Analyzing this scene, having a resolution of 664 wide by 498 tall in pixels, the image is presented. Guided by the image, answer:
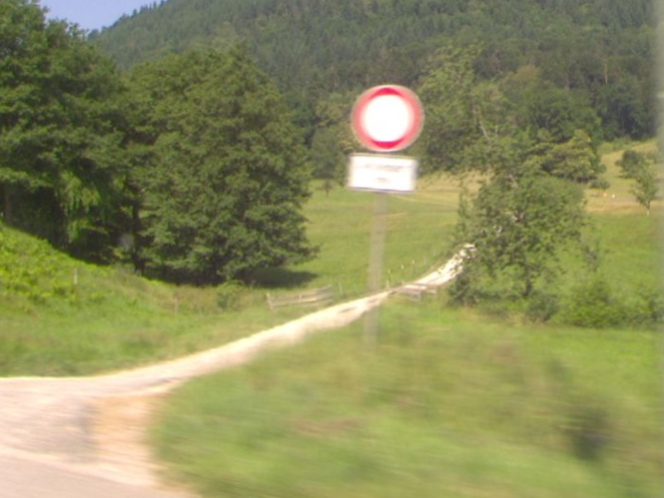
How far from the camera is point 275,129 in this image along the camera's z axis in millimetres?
72304

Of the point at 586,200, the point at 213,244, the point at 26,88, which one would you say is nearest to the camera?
the point at 586,200

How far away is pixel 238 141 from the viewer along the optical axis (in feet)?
244

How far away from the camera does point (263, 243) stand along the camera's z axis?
240 feet

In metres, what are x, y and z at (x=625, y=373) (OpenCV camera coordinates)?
(8.27, 3.36, 27.30)

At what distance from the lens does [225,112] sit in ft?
246

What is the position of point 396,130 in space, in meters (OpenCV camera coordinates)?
(0.60, -1.06, 9.03)

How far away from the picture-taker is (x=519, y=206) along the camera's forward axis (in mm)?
47417

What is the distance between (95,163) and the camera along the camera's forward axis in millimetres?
74027

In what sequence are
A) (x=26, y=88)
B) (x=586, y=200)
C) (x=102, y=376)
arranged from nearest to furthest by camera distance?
(x=102, y=376) < (x=586, y=200) < (x=26, y=88)

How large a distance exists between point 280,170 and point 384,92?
63397 mm

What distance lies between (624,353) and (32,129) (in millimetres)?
46859

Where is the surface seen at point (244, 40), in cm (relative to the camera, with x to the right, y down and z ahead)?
(-645, -1511, 7399)

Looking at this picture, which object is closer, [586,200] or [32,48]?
[586,200]

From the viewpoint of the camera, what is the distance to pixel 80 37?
7663cm

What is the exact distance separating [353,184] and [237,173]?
213ft

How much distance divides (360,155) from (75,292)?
39.3 metres

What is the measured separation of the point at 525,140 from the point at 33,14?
40840 mm

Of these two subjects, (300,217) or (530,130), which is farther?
(300,217)

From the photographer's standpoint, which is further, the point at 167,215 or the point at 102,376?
the point at 167,215

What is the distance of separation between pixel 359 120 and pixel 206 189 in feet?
230

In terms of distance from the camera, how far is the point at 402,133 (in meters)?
9.02

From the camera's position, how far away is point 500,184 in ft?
161
